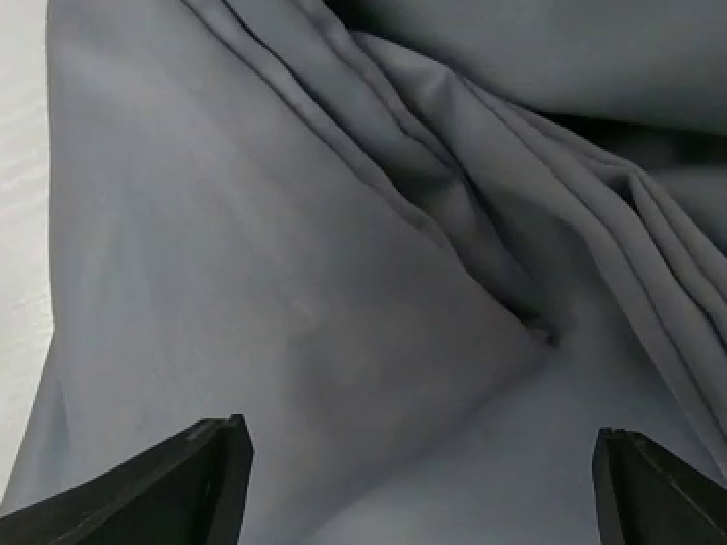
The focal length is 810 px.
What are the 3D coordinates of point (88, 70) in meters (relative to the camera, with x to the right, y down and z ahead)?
(-0.051, -0.037, 0.160)

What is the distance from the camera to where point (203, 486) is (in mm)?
135

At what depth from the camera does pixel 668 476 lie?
0.109m

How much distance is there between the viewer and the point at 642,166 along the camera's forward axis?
6.44 inches

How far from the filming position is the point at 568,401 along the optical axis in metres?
0.169

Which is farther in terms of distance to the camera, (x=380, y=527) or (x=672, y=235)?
(x=380, y=527)

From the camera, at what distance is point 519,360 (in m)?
0.163

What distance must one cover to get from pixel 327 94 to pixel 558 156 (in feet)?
0.146

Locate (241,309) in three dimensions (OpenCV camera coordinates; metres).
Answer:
(-0.024, 0.008, 0.163)

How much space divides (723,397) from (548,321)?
0.039 m

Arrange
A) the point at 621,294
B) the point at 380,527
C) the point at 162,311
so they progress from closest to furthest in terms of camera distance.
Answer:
the point at 621,294 < the point at 162,311 < the point at 380,527

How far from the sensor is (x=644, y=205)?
5.89 inches

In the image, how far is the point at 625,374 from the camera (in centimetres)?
16.3

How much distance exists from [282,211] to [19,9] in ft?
0.310

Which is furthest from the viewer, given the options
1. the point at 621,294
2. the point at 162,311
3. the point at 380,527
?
the point at 380,527

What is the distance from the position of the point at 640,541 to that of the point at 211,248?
9.6 cm

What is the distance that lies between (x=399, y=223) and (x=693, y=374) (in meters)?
0.062

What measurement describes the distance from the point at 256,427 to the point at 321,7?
0.083 m

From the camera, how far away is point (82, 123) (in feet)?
0.541

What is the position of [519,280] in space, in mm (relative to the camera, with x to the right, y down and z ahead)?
(32, 2, 162)

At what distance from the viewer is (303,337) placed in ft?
0.527

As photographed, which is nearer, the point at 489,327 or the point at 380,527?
the point at 489,327
